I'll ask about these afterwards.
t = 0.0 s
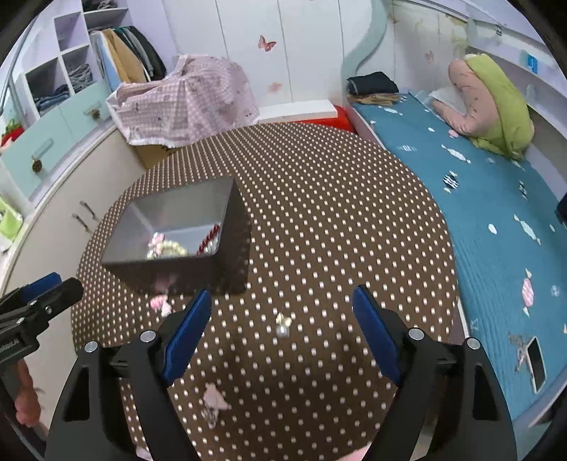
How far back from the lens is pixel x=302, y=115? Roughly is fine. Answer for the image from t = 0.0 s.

1.27 metres

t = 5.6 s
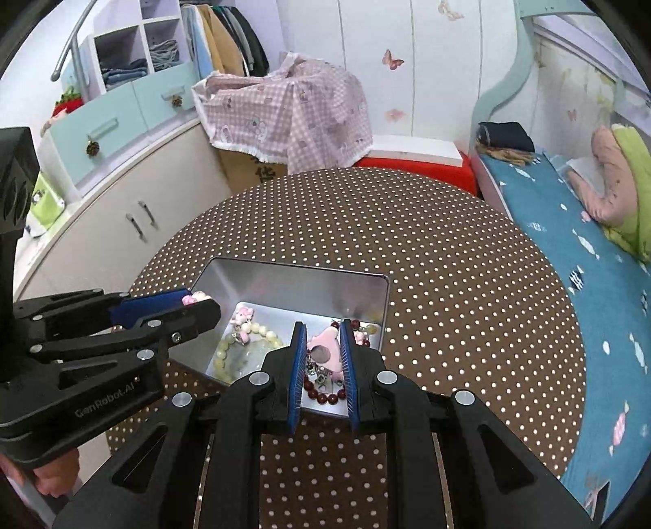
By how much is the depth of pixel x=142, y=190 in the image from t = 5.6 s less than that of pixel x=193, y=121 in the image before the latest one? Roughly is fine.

0.12 metres

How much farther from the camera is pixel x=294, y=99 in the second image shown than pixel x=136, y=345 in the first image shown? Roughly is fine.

0.66 metres

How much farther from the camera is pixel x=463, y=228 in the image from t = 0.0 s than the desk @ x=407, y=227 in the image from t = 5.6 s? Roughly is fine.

0.23 metres

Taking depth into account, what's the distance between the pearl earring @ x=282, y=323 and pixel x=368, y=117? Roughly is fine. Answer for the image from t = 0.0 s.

1.25 metres

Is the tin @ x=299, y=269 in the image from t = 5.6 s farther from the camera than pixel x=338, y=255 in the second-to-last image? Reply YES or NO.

NO

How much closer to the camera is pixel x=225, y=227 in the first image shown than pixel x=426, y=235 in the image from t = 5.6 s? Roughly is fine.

0.11 metres

